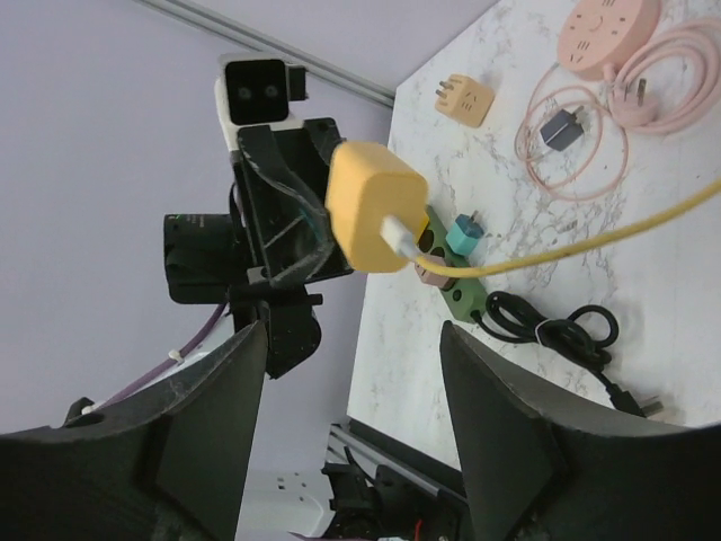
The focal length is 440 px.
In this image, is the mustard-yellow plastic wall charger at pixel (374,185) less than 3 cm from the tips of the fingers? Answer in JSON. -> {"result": false}
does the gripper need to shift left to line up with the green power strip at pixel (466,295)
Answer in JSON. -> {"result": false}
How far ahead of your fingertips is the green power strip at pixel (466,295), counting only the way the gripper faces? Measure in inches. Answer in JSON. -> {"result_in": 10.4}
